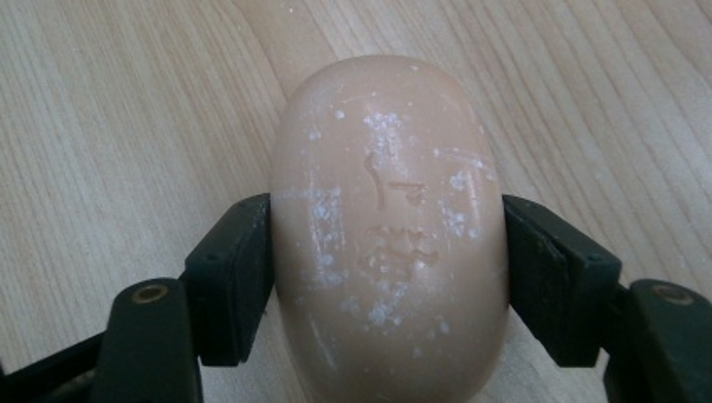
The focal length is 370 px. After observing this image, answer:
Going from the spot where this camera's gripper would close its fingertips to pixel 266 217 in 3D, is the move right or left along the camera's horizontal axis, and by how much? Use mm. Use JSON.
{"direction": "left", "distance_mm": 30}

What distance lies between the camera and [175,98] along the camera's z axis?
0.115m

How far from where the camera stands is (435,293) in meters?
0.072

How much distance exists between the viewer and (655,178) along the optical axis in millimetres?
111

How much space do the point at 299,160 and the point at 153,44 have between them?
7.8 centimetres

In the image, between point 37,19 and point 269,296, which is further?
point 37,19

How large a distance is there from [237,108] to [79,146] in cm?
5.0

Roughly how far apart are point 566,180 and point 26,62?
17.5cm

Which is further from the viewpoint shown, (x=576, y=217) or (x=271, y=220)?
(x=576, y=217)

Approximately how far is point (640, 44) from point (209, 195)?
0.481 feet

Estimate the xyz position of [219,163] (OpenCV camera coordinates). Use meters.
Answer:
(-0.042, -0.011, 0.112)

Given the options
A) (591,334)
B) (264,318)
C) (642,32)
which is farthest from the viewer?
(642,32)

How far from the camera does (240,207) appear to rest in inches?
3.37

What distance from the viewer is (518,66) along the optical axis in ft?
0.385

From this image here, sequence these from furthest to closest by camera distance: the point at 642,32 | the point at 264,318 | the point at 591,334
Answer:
the point at 642,32
the point at 264,318
the point at 591,334

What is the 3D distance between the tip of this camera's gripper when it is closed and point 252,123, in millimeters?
51

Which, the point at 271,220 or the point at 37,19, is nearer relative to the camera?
the point at 271,220

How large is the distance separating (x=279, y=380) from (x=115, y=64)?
111 millimetres

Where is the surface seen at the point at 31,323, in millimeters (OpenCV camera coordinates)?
(-93, 35, 104)

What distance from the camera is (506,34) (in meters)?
0.119

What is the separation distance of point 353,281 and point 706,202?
0.373 feet

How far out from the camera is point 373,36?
11.9 cm

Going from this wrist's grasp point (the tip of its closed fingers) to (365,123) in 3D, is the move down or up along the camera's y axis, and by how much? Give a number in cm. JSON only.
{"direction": "up", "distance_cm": 2.3}

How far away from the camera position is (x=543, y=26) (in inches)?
4.71

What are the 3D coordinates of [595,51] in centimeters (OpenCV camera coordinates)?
(7.8, -4.9, 11.8)

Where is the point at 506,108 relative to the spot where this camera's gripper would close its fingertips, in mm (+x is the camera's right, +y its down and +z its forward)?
(39, -36, 2)

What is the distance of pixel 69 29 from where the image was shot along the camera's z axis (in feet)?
0.392
